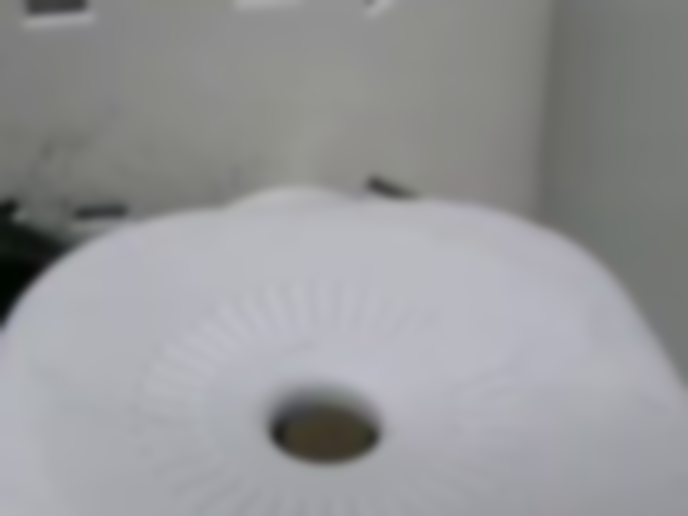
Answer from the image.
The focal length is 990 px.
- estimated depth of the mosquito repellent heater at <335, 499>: 7cm
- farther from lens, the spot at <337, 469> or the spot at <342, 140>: The spot at <342, 140>
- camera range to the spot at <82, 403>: 7cm
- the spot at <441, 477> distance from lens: 7cm
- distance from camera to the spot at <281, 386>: 8cm
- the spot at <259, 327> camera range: 8cm
